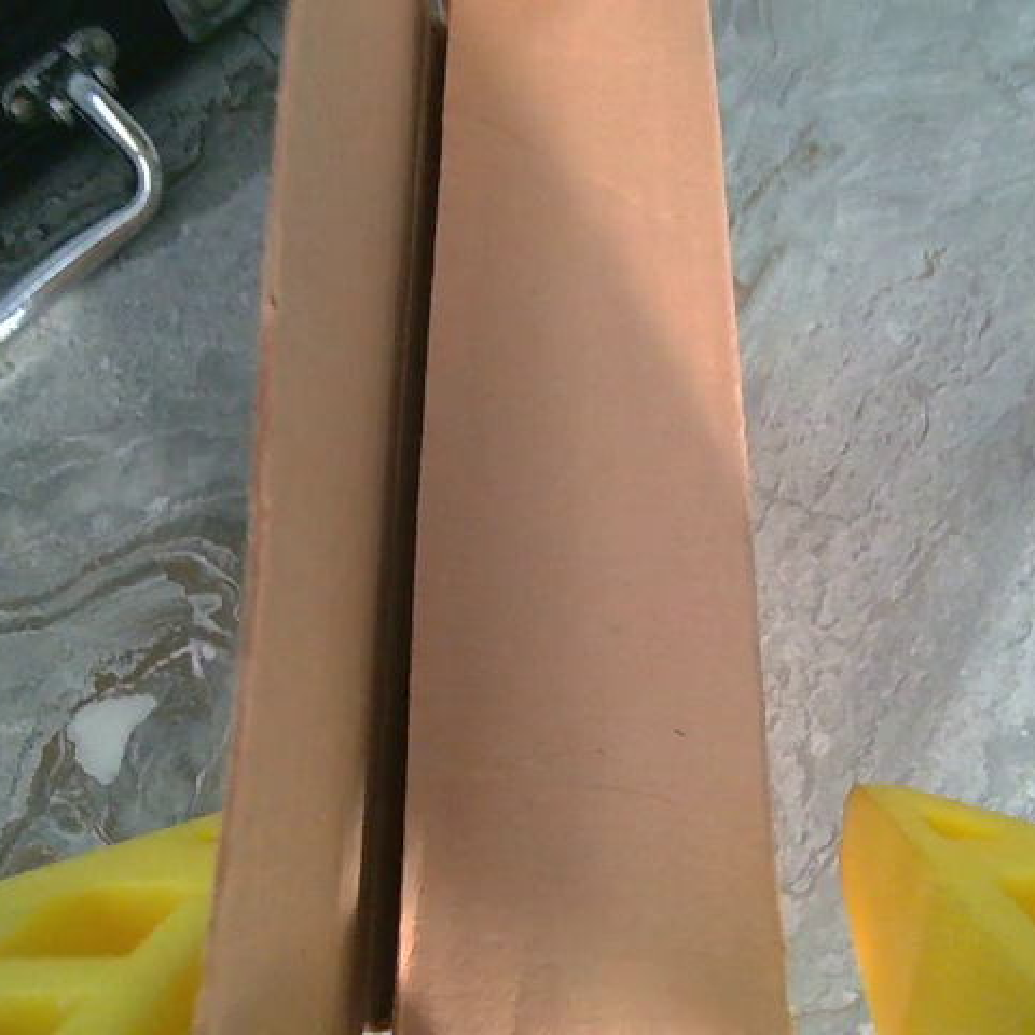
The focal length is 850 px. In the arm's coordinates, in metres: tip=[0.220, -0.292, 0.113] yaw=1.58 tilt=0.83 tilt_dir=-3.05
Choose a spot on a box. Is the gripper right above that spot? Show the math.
Box: at (497, 824)
Going straight down, the gripper lands at: (589, 837)
Gap right in the picture ≈ -0.007 m
Gap up in the picture ≈ 0.000 m
Picture right, in the arm's axes = (cos(yaw), sin(yaw)) = (cos(1.58), sin(1.58)) = (-0.009, 1.000)
Picture up, in the arm's axes = (-sin(yaw), cos(yaw)) = (-1.000, -0.009)
Move = gap right * picture right + gap up * picture up = -0.007 * (-0.009, 1.000) + 0.000 * (-1.000, -0.009) = (0.000, -0.007) m
Target = tip + move = (0.220, -0.292) + (0.000, -0.007) = (0.220, -0.299) m
Distance to move = sqrt(0.000^2 + (-0.007)^2) = 0.007 m
Lined up (within 0.02 m)? 0.007 < 0.02, so yes
